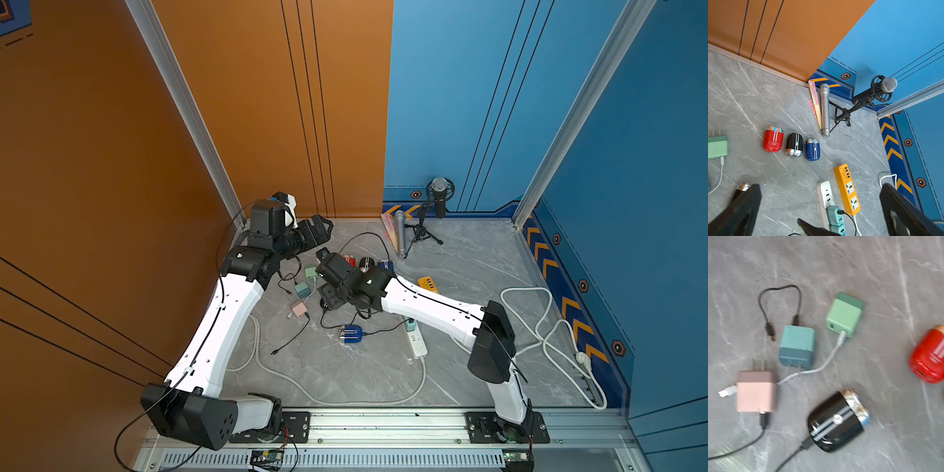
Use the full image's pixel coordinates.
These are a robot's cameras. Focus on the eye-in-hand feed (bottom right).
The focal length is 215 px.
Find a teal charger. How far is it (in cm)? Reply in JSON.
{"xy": [797, 347], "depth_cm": 26.9}
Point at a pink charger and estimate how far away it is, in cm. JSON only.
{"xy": [757, 392], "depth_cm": 24.9}
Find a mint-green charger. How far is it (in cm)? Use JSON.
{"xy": [844, 314], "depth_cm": 28.8}
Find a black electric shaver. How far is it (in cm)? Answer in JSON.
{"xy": [835, 420], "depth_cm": 24.4}
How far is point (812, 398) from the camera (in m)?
0.281
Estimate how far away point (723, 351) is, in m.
0.288
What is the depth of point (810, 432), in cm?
24.3
